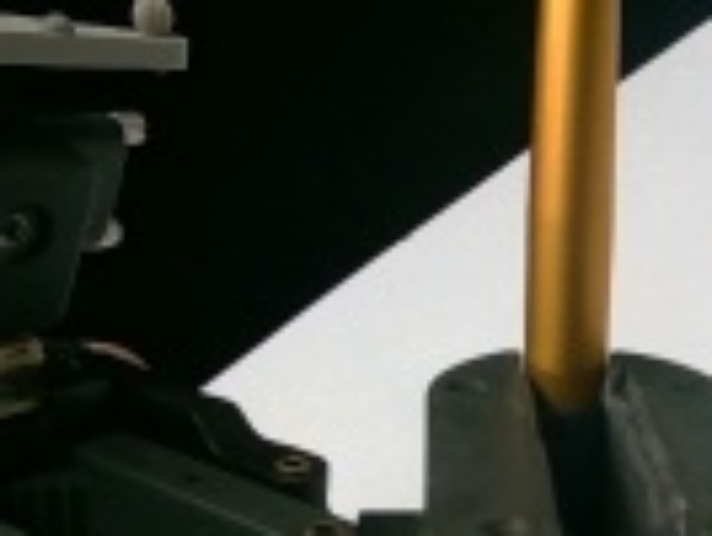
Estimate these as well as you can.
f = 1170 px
in the picture how much farther away the point at (184, 469) is than the point at (698, 436)
A: 0.09 m
B: 0.05 m
A: 0.09 m
in the picture how much farther away the point at (168, 206) is than the brush at (570, 163)
A: 1.81 m
B: 0.38 m
C: 0.64 m
D: 1.08 m
D: 1.08 m
in the picture how much farther away the point at (50, 201) is than the point at (596, 34)
A: 0.10 m
B: 0.27 m
C: 0.17 m
A: 0.10 m
in the picture how much farther away the point at (190, 361) is than the point at (436, 259)
A: 0.32 m
B: 0.69 m
B: 0.69 m
How far are the point at (168, 206) and the brush at (570, 163) from each other?
A: 2.01 m
B: 1.09 m
B: 1.09 m
